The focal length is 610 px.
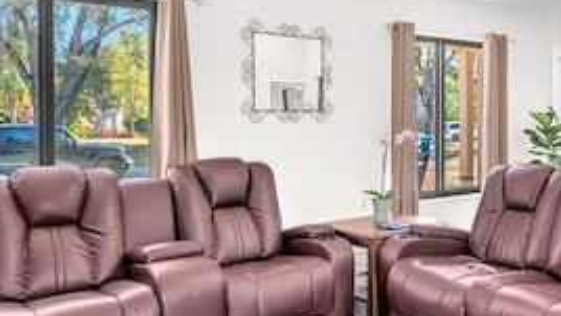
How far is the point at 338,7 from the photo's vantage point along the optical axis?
4825mm

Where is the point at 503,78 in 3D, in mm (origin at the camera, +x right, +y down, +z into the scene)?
(2189, -775, 5626)

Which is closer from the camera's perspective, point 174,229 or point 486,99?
point 174,229

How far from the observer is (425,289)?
3194mm

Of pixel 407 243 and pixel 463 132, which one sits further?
pixel 463 132

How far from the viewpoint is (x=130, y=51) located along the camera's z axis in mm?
4224

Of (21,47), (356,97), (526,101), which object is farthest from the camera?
(526,101)

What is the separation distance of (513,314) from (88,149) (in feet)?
9.14

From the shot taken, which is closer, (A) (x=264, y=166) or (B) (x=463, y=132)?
(A) (x=264, y=166)

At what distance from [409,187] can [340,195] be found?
64cm

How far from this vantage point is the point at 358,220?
422cm

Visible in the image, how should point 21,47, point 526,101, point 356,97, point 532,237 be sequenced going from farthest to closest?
point 526,101 → point 356,97 → point 21,47 → point 532,237

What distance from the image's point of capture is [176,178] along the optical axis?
3.78 metres

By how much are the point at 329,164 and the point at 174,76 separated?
1453 millimetres

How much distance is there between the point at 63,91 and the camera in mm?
4039

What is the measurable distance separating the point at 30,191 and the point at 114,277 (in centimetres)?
60

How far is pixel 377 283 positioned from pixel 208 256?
972 millimetres

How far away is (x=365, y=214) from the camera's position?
5.06 m

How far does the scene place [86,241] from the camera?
3.43 meters

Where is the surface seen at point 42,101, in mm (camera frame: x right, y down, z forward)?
(-1374, -358, 3967)

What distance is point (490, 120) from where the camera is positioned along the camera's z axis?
559 cm

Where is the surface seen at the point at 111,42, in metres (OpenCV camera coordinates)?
(-1.05, -0.76, 4.15)

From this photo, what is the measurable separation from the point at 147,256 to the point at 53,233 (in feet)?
1.57
